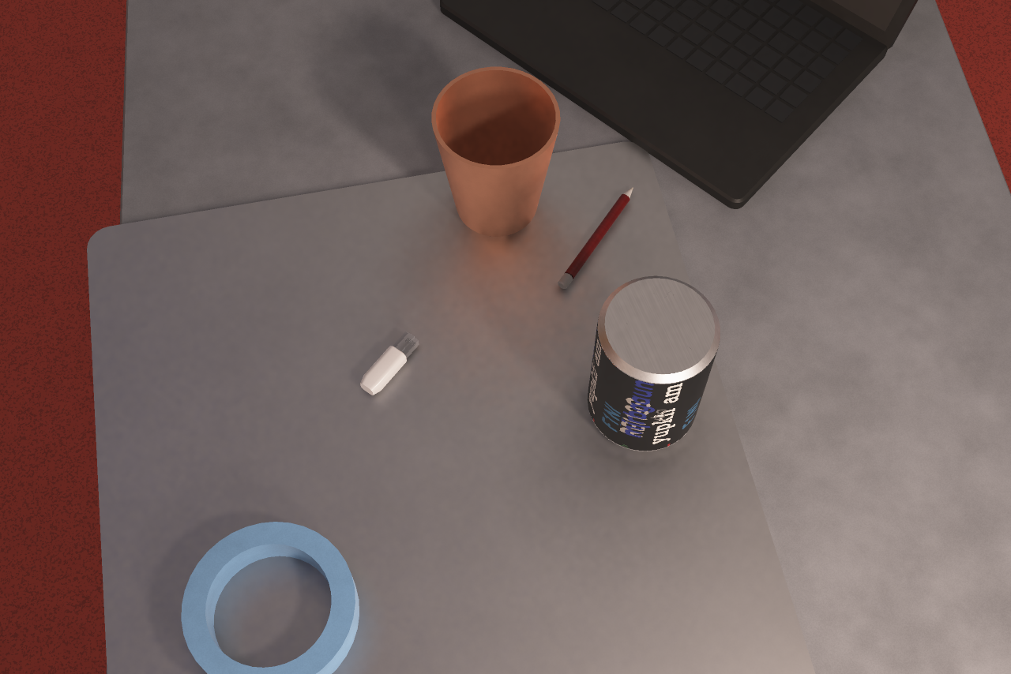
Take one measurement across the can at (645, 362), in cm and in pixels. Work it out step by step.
Actual size ~ 7.0 cm
Edges: (593, 352), (708, 375)
Size in pixels = sqrt((708 - 593)**2 + (375 - 352)**2) = 117 px
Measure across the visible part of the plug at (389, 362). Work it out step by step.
Actual size ~ 5.0 cm
Edges: (365, 390), (413, 336)
Size in pixels = sqrt((413 - 365)**2 + (390 - 336)**2) = 72 px
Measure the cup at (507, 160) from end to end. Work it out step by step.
Actual size ~ 11.7 cm
Edges: (480, 67), (527, 224)
Size in pixels = sqrt((527 - 480)**2 + (224 - 67)**2) = 164 px
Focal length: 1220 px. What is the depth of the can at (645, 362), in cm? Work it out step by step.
Distance from the camera = focal length * actual size / size in pixels = 1220 * 7.0 / 117 = 73.0 cm
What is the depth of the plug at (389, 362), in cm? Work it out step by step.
Distance from the camera = focal length * actual size / size in pixels = 1220 * 5.0 / 72 = 84.7 cm
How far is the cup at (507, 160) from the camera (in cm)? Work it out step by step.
Distance from the camera = focal length * actual size / size in pixels = 1220 * 11.7 / 164 = 87.0 cm
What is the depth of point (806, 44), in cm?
96.5
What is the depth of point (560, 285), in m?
0.867
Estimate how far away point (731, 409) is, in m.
0.828
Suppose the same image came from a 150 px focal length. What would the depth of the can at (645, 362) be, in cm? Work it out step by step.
Distance from the camera = focal length * actual size / size in pixels = 150 * 7.0 / 117 = 9.0 cm
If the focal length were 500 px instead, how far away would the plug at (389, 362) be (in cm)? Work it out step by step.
Distance from the camera = focal length * actual size / size in pixels = 500 * 5.0 / 72 = 34.7 cm
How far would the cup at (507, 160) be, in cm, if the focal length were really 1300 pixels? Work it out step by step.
Distance from the camera = focal length * actual size / size in pixels = 1300 * 11.7 / 164 = 92.7 cm
